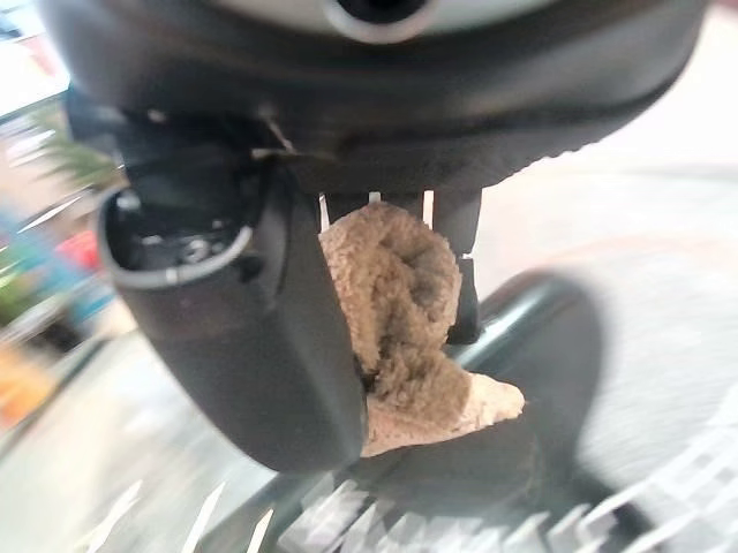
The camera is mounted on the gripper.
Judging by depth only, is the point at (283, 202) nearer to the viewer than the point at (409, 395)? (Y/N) Y.
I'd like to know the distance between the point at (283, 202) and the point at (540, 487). Around 13 centimeters.
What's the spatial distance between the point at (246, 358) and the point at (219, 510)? Around 20 centimeters.
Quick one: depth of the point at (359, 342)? Around 8 centimeters.
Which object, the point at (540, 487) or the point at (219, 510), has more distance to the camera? The point at (219, 510).
